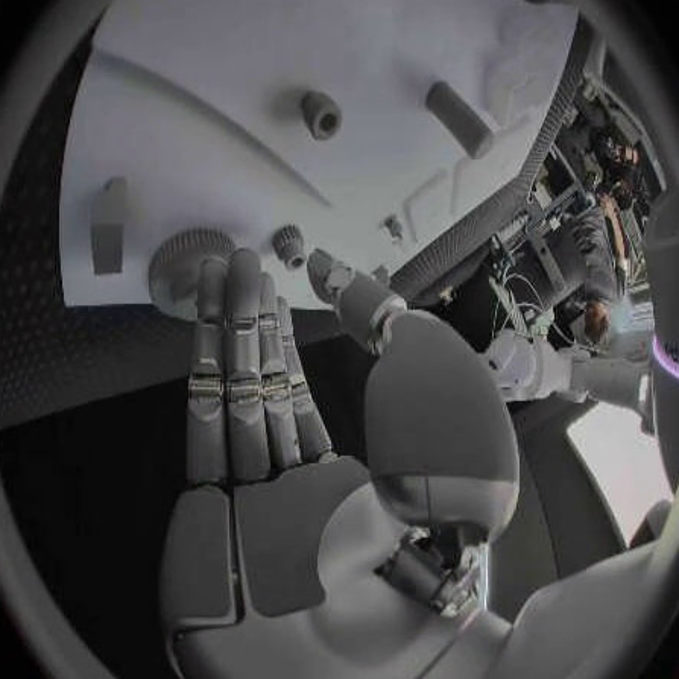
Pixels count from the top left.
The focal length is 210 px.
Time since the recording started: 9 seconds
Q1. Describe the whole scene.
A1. A grey robotic hand reaches toward a pale work surface holding several small parts, including gear-like pieces, a cylinder and a nut-shaped piece. To the right, a cluttered background shows equipment, cables and another light-coloured robotic part. The view is round and distorted, with dark edges.

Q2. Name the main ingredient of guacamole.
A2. Avocado

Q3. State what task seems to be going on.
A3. The robotic hand seems to be reaching for a large gear-like part on the work surface.

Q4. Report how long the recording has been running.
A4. 9 seconds

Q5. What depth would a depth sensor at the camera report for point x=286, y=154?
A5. approx. 75 millimetres

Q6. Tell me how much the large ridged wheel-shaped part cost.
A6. Can't tell from the photo.

